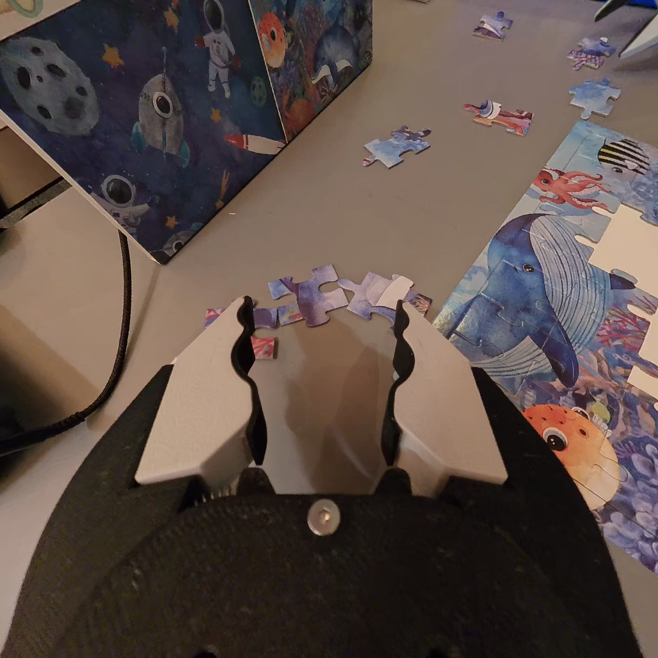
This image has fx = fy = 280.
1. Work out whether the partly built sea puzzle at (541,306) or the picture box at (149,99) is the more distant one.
the partly built sea puzzle
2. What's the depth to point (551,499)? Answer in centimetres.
around 5.6 cm
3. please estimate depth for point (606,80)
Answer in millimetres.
around 271 mm
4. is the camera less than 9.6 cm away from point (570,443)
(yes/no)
no
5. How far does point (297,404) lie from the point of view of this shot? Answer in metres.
around 0.158 m
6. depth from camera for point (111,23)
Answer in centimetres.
around 12.5 cm
